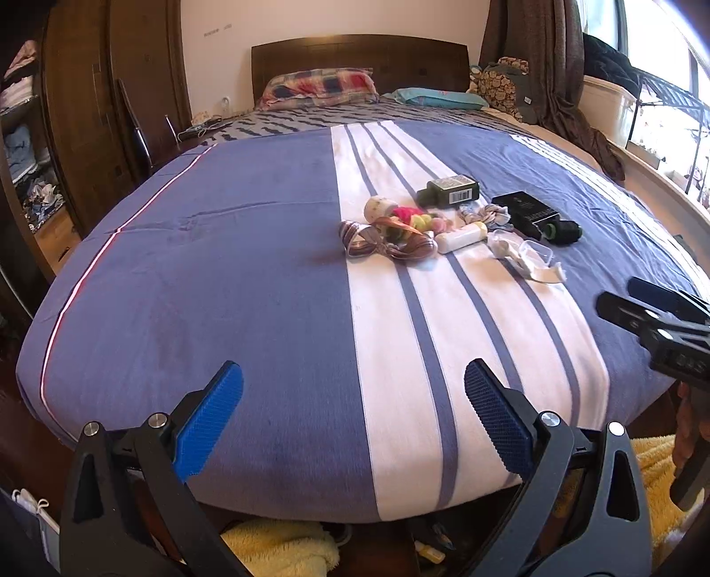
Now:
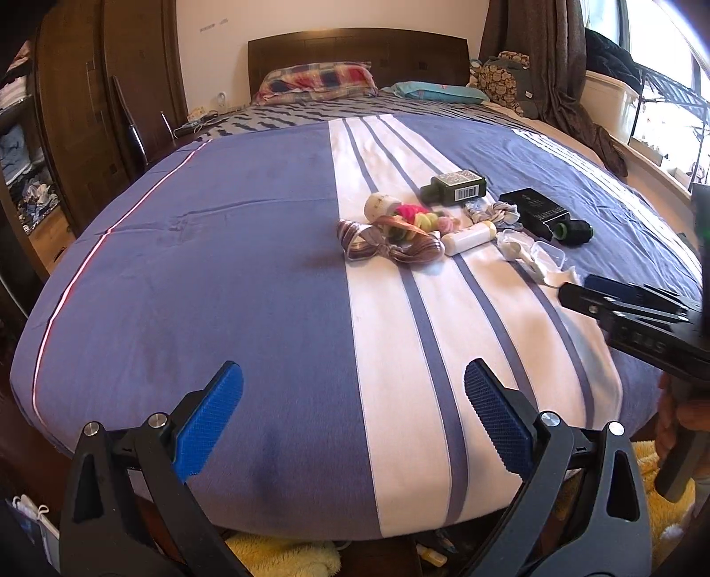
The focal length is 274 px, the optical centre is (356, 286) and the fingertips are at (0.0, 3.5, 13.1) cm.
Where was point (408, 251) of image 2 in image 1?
[404, 249]
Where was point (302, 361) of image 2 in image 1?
[306, 349]
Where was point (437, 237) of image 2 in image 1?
[431, 236]
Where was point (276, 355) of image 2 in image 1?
[282, 344]
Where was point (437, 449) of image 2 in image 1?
[430, 430]
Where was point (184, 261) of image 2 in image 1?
[195, 258]
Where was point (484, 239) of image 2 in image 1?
[475, 239]
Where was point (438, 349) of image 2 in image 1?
[431, 339]
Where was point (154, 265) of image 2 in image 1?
[165, 262]
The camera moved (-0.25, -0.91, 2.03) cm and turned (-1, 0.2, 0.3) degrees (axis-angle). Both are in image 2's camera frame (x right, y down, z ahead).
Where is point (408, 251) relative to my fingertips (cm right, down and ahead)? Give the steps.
Same point in image 1: (404, 249)
Lens distortion: small
With the camera's turn undone = (404, 249) rotated by (1, -0.2, -0.3) degrees = (403, 244)
Disparity in y = 244 - 251 = -7 px, too small to triangulate
Estimated depth ≈ 21.9 cm
Right of the camera = (x - centre x) · depth / focal length = (408 - 356) · 21.9 / 274 = 4.2 cm
Down from the camera = (y - centre y) · depth / focal length = (251 - 286) · 21.9 / 274 = -2.8 cm
From the fingertips = (right, down, depth) - fingertips = (4.2, -2.8, 21.9) - (0.0, 3.5, 13.1) = (4.2, -6.3, 8.8) cm
Is that point where the fingertips would close? no
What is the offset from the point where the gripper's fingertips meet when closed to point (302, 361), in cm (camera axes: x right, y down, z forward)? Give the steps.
Same point in image 1: (306, 349)
Lens distortion: too large to triangulate
Estimated depth ≈ 16.5 cm
Right of the camera ≈ -3.4 cm
Down from the camera ≈ 4.7 cm
From the fingertips = (right, down, depth) - fingertips = (-3.4, 4.7, 16.5) - (0.0, 3.5, 13.1) = (-3.4, 1.2, 3.4) cm
Is that point where the fingertips would close? no
